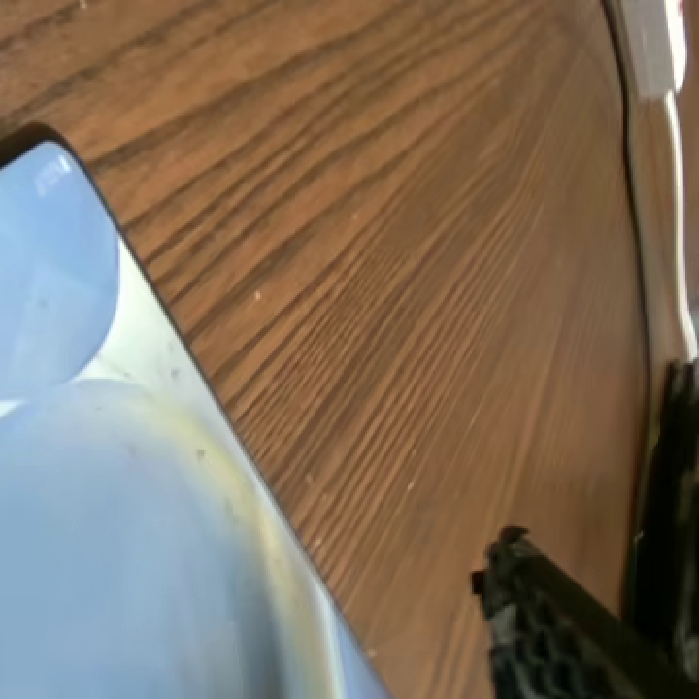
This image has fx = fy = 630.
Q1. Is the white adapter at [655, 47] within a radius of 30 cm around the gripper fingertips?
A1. no

